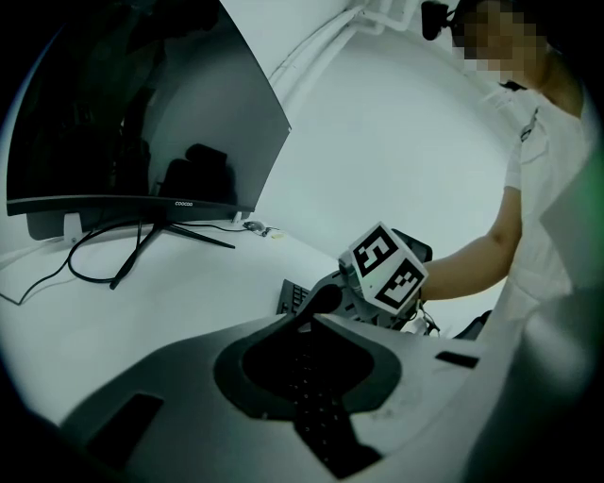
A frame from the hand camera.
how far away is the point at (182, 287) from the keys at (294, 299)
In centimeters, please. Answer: Around 22 cm
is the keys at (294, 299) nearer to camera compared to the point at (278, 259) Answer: Yes
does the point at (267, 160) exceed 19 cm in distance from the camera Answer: Yes
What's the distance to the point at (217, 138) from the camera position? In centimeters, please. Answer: Around 24 cm
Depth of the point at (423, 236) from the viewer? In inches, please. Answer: Around 34 in
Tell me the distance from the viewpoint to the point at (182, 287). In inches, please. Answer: Around 8 in
